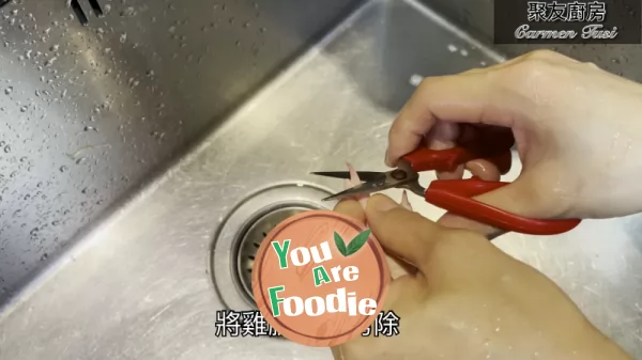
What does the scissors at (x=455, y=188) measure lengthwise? approximately 144 mm
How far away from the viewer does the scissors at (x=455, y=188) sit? approximately 522 mm
